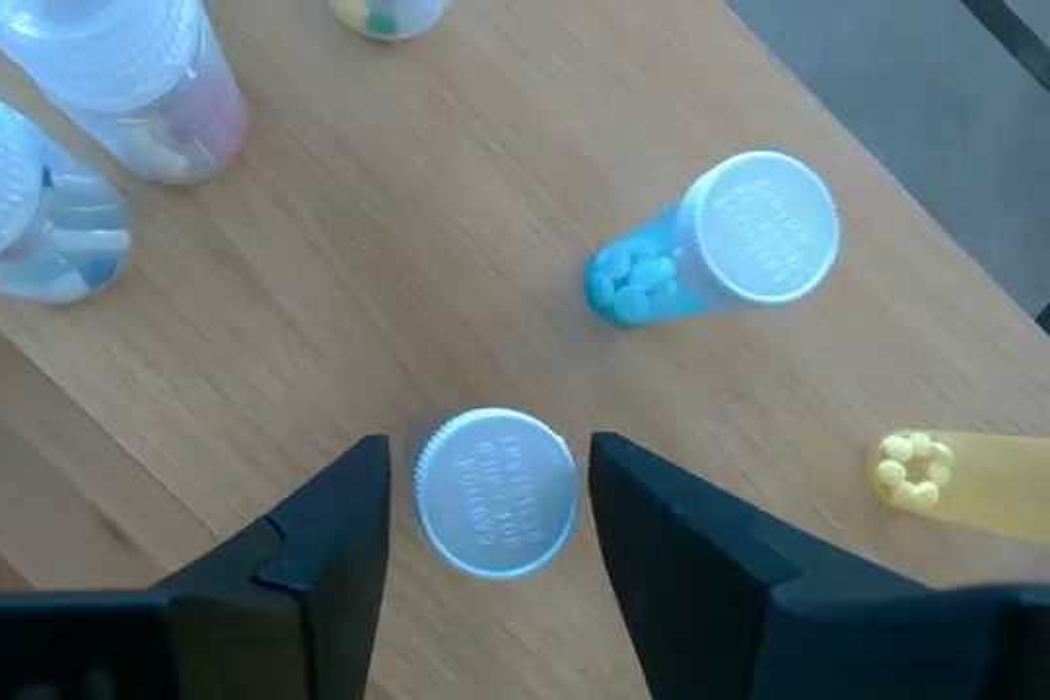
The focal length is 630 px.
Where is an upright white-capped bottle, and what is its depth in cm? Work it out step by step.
Pixel: (494, 492)
Edge pixels: (496, 409), (496, 578)
Apparent size = 578 - 409 = 169 px
Physical size: about 2.6 cm
Depth = focal length * physical size / apparent size = 630 * 2.6 / 169 = 9.7 cm
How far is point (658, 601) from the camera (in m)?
0.08
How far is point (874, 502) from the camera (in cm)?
17.3
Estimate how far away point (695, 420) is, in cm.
16.8
